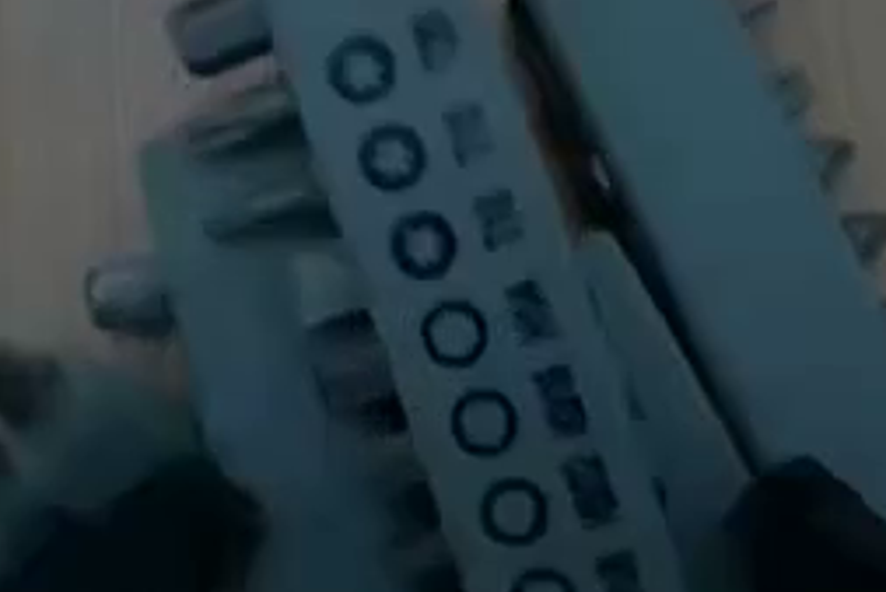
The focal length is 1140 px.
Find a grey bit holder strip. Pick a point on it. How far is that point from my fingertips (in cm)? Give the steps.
Where the fingertips would meet: at (475, 519), depth ≈ 10.9 cm
Grey bit holder strip: at (414, 117), depth ≈ 9.8 cm
Forward = object depth − fingertip depth = 9.8 − 10.9 = -1.1 cm
Right of the fingertips ≈ -0.6 cm
Down from the fingertips ≈ -3.6 cm
Distance = √(forward² + right² + down²) = √((-1.1)² + (-0.6)² + (-3.6)²) = 3.8 cm
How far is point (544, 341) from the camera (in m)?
0.10
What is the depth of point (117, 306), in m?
0.11
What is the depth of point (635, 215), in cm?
11.0
